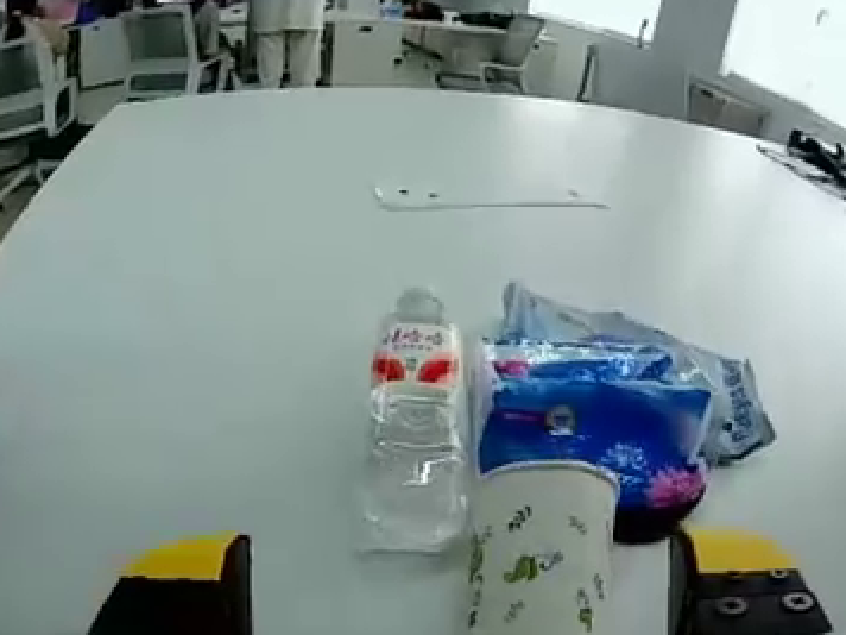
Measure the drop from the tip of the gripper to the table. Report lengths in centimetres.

11.7

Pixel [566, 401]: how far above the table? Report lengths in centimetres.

5.0

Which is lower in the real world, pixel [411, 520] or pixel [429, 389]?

pixel [411, 520]

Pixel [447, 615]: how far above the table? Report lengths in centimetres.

0.0

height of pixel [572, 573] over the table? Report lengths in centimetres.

6.1

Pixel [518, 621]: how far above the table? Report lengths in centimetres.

5.3

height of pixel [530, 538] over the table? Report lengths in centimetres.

6.1

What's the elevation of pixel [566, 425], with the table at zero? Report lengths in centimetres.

3.8

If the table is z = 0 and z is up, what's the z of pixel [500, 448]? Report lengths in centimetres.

3.1

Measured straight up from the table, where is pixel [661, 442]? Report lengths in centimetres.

3.8

